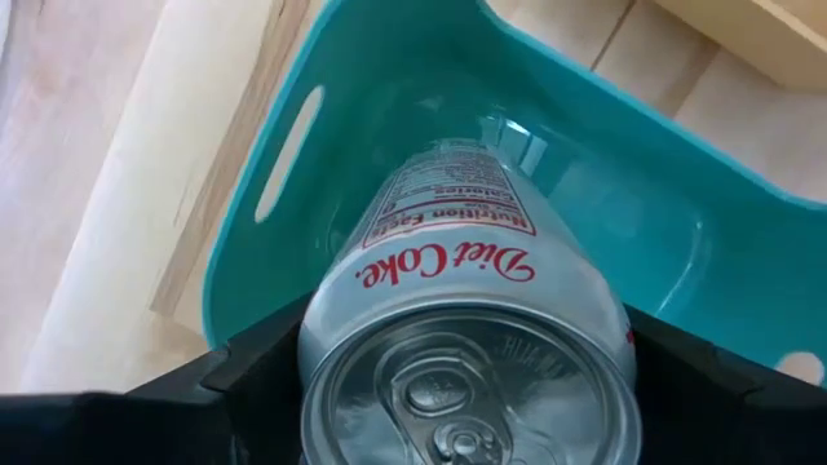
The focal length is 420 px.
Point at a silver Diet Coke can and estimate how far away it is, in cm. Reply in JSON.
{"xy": [472, 324], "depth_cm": 6.3}
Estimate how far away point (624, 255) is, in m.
0.196
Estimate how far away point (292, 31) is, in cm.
17.6
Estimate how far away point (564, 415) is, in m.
0.069
